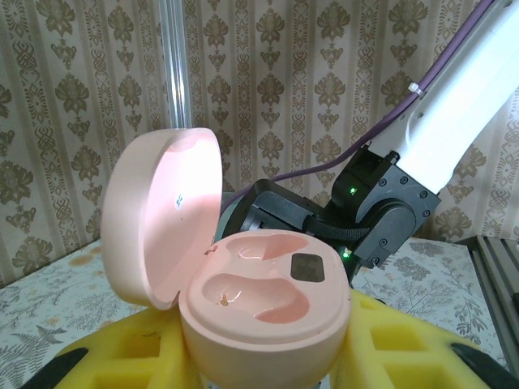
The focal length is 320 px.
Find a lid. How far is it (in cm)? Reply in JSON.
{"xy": [163, 200], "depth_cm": 7.4}
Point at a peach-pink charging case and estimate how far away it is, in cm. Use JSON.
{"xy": [262, 328], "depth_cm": 5.8}
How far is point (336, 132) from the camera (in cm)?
71.3
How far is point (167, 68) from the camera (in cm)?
80.4
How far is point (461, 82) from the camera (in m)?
0.234
